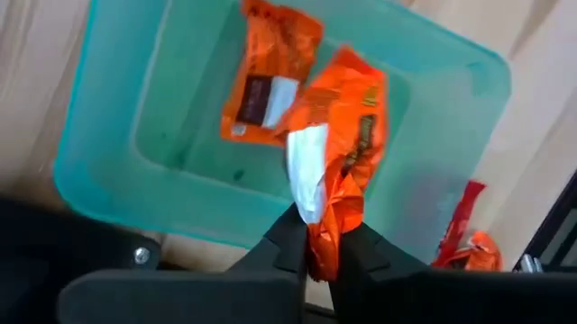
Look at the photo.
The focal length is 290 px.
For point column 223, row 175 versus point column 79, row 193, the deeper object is point column 223, row 175.
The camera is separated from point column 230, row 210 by 20cm.
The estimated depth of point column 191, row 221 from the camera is 19cm.
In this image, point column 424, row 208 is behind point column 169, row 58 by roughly 6cm.
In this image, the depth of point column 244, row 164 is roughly 19cm.
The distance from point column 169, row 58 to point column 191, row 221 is 10cm.
